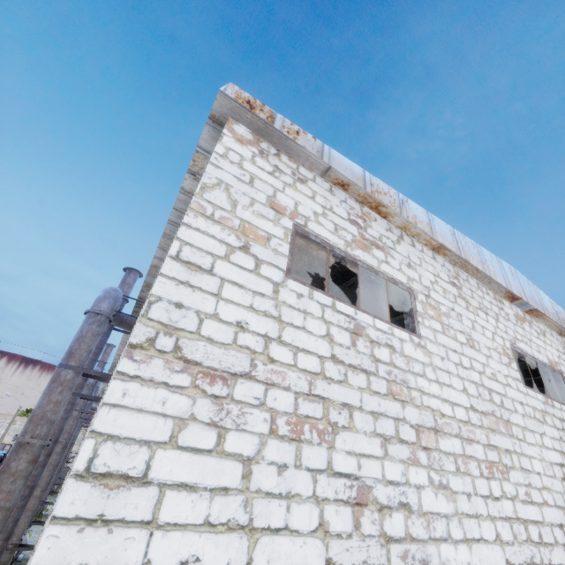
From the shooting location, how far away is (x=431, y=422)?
4.23 metres

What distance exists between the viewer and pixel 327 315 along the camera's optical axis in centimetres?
402

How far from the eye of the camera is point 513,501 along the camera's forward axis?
4480 millimetres

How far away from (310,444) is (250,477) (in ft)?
2.46

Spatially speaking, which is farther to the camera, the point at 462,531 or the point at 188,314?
the point at 462,531

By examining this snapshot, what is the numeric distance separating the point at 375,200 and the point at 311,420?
4.46 m

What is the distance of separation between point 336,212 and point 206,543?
482 centimetres

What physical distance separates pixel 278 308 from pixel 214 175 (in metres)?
2.10

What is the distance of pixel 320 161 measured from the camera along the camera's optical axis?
5.23 m

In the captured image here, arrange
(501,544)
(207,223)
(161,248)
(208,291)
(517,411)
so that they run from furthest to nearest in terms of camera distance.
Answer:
(161,248) → (517,411) → (501,544) → (207,223) → (208,291)

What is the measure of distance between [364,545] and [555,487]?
505cm

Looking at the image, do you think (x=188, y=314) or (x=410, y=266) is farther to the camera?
(x=410, y=266)

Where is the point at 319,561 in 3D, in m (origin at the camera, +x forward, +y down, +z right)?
(2.62, 2.59, 0.34)

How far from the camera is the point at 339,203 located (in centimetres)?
545

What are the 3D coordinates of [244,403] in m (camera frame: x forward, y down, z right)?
(2.87, 1.23, -0.38)

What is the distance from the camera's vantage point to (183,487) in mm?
2312

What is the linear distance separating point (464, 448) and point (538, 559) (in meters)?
1.87

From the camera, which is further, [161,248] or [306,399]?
[161,248]

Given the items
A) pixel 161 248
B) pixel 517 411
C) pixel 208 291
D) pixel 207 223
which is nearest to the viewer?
pixel 208 291

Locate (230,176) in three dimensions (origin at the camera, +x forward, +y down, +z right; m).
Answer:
(4.16, -1.57, -0.76)

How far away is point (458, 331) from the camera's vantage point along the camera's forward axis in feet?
19.2

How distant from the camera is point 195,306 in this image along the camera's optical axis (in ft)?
9.91

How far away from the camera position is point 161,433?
239 cm
